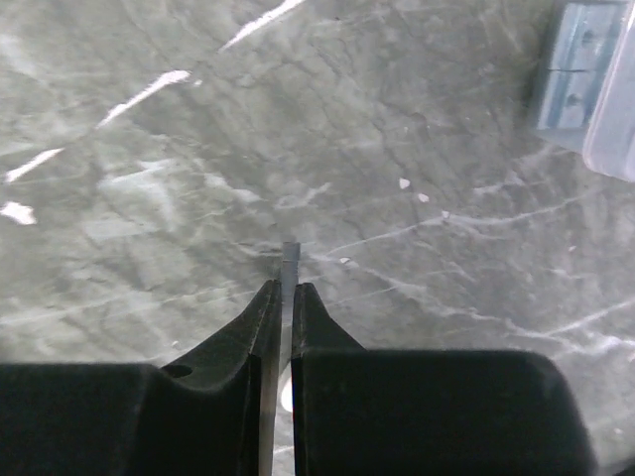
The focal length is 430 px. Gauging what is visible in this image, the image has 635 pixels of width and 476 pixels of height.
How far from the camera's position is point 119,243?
133mm

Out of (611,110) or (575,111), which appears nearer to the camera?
(611,110)

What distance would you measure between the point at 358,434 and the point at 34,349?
15.0 cm

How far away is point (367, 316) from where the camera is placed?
0.589 ft

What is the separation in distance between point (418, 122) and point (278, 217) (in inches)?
2.24

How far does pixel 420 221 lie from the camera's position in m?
0.164

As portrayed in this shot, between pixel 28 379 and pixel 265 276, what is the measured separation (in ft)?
0.403

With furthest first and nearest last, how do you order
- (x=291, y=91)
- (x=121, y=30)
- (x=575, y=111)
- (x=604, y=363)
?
(x=604, y=363)
(x=575, y=111)
(x=291, y=91)
(x=121, y=30)

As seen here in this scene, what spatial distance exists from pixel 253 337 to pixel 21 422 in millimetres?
63

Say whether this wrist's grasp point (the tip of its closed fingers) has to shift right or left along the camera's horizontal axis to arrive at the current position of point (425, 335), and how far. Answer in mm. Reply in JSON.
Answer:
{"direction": "right", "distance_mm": 58}

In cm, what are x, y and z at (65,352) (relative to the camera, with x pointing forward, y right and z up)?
(14.6, -8.7, -4.0)

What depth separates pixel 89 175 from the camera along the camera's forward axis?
12.1cm

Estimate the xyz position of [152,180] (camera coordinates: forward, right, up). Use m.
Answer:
(0.128, -0.050, 0.017)

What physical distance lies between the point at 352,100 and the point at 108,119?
7.2 centimetres

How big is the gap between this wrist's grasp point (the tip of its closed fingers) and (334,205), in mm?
33

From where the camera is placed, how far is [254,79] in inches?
4.84

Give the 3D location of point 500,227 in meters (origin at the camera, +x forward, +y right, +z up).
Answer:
(0.178, 0.075, 0.004)

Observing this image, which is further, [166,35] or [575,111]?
[575,111]

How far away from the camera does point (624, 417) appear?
0.294 meters

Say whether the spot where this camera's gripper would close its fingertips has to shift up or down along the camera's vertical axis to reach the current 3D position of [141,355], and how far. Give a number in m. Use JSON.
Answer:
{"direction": "down", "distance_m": 0.025}

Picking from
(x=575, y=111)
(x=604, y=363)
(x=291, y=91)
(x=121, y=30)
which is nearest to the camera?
(x=121, y=30)

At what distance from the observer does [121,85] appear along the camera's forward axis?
0.113 m

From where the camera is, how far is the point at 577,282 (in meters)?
0.211

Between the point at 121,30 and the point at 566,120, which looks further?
the point at 566,120

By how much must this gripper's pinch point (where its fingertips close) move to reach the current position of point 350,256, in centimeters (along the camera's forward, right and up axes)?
(1.3, 2.2, 1.1)

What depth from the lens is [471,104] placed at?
0.485 feet

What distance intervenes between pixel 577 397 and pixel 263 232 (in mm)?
232
